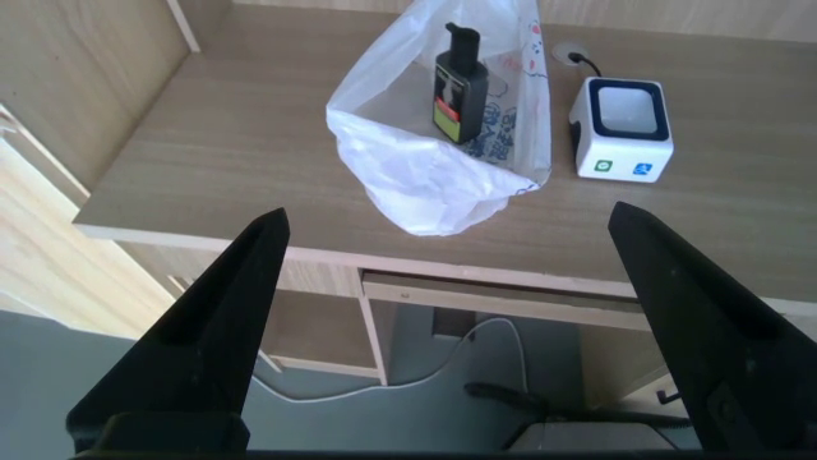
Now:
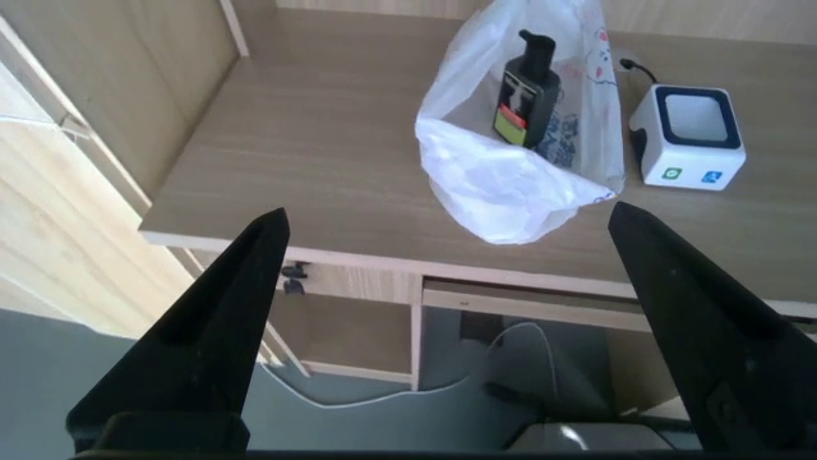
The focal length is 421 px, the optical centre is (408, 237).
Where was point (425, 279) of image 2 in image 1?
[363, 271]
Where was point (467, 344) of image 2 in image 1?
[439, 339]
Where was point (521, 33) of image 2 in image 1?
[447, 26]
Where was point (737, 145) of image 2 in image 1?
[665, 136]
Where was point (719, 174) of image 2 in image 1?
[649, 166]
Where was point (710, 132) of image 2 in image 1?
[640, 124]
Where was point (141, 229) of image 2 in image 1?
[74, 222]
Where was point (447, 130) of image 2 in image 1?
[355, 122]
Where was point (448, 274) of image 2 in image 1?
[380, 266]
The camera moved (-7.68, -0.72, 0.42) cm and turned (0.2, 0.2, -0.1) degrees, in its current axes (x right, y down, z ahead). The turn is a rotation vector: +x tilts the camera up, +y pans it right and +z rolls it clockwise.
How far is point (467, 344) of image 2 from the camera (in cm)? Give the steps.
Same point in image 1: (439, 339)
Lens distortion: small
Without the rotation = (439, 339) rotated by (-0.2, -0.2, 0.1) degrees = (437, 341)
Disparity in x = 437 − 467 = -30 px
Pixels from centre = 437 − 408 = 29 px
Depth = (focal length × move right − pixels from centre × move ahead) ÷ disparity = (421 × (-7.68) − 29 × 0.42) ÷ (-30) = (-3233.28 − 12.18) ÷ (-30) = -3245.46 ÷ (-30) = 108.2 cm
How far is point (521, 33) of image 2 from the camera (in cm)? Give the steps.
Same point in image 1: (447, 26)
Lens distortion: small
Without the rotation = (447, 26) rotated by (-0.2, -0.2, 0.1) degrees = (446, 28)
Disparity in x = 446 − 521 = -75 px
Pixels from centre = 446 − 408 = 38 px
Depth = (focal length × move right − pixels from centre × move ahead) ÷ disparity = (421 × (-7.68) − 38 × 0.42) ÷ (-75) = (-3233.28 − 15.96) ÷ (-75) = -3249.24 ÷ (-75) = 43.3 cm
